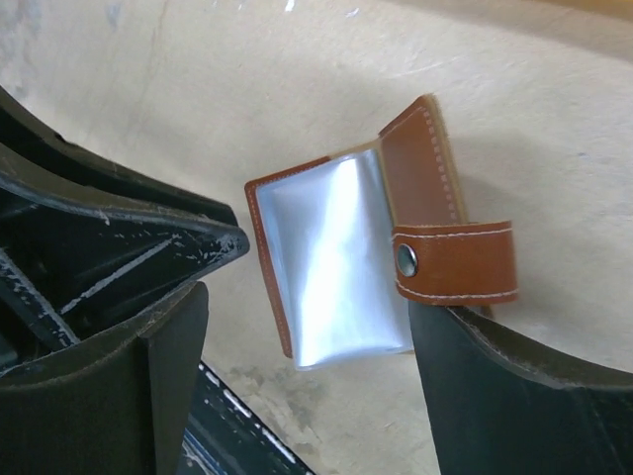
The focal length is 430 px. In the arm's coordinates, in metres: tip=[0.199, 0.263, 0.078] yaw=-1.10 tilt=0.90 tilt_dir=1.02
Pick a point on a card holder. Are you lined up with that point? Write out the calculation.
Card holder: at (372, 244)
Going straight down, the gripper lands at: (375, 261)
Offset right in the picture ≈ -0.002 m
Offset up in the picture ≈ 0.008 m
Picture right, in the arm's axes = (cos(yaw), sin(yaw)) = (cos(-1.10), sin(-1.10)) = (0.454, -0.891)
Picture up, in the arm's axes = (-sin(yaw), cos(yaw)) = (0.891, 0.454)
Move = offset right * picture right + offset up * picture up = -0.002 * (0.454, -0.891) + 0.008 * (0.891, 0.454) = (0.006, 0.005) m
New position = tip + move = (0.199, 0.263) + (0.006, 0.005) = (0.205, 0.268) m
Distance to move = sqrt(0.006^2 + 0.005^2) = 0.008 m
Lined up (within 0.02 m)? 0.008 < 0.02, so yes
